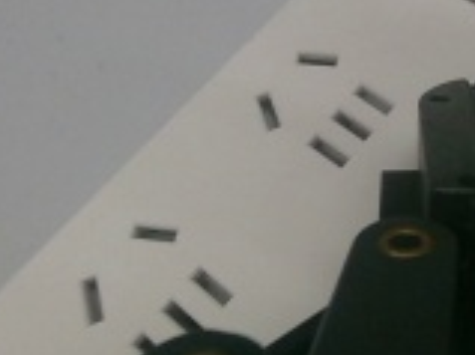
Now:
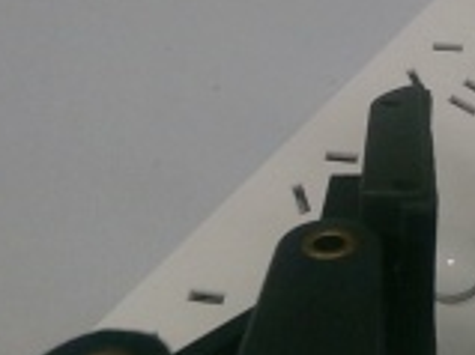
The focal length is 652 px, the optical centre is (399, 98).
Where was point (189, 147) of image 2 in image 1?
[141, 45]
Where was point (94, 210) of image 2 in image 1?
[32, 120]
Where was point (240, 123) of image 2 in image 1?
[200, 16]
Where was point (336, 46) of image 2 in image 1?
out of view
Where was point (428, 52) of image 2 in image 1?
out of view
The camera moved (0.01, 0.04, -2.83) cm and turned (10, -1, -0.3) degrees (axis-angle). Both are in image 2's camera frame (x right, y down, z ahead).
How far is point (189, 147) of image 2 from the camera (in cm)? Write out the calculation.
In image 1: (141, 45)
Lens distortion: small
Corrected for the turn = (141, 45) rotated by (-10, 1, 0.3) degrees = (154, 158)
Disparity in x = 154 - 189 = -35 px
Pixels from centre = 154 - 399 = -245 px
Depth = (focal length * move right - pixels from centre * move ahead) / disparity = (652 * 0.01 - (-245) * (-2.83)) / (-35) = (6.52 - 693.35) / (-35) = -686.83 / (-35) = 19.6 cm
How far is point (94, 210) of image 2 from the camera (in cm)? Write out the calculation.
In image 1: (32, 120)
Lens distortion: small
Corrected for the turn = (32, 120) rotated by (-10, 1, 0.3) degrees = (39, 233)
Disparity in x = 39 - 94 = -55 px
Pixels from centre = 39 - 399 = -360 px
Depth = (focal length * move right - pixels from centre * move ahead) / disparity = (652 * 0.01 - (-360) * (-2.83)) / (-55) = (6.52 - 1018.8) / (-55) = -1012.28 / (-55) = 18.4 cm
